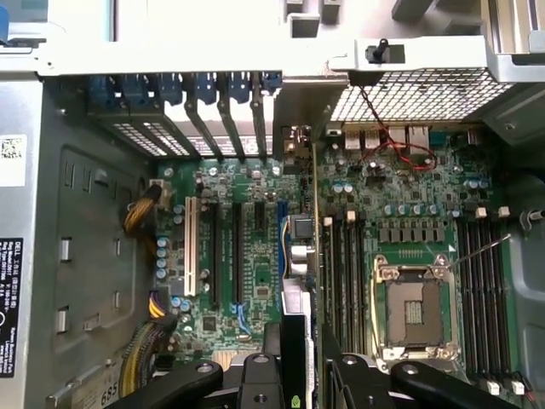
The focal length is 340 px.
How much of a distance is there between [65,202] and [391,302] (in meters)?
0.26

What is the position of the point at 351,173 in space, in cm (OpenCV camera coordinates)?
(7.3, -3.2, 31.0)

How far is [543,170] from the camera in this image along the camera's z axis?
26.5cm

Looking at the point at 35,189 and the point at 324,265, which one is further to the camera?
the point at 324,265

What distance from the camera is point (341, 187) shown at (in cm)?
30.4

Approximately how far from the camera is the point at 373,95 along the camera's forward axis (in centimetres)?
22.9

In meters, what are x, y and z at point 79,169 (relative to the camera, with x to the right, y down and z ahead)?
(-0.116, -0.024, 0.201)

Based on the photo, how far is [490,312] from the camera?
0.29m

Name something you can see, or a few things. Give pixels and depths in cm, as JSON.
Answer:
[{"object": "gpu", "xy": [295, 336], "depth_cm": 11.4}, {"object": "CPU socket", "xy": [415, 311], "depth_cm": 29.8}]

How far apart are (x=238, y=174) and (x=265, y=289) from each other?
0.355ft

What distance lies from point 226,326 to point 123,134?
0.18 metres

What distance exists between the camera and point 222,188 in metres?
0.31

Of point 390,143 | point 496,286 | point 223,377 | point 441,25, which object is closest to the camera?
point 223,377

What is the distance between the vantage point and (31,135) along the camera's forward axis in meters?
0.17

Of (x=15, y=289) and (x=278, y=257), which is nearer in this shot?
(x=15, y=289)

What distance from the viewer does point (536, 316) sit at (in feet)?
0.90

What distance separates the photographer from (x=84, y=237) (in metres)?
0.20

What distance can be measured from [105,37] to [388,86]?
0.897ft
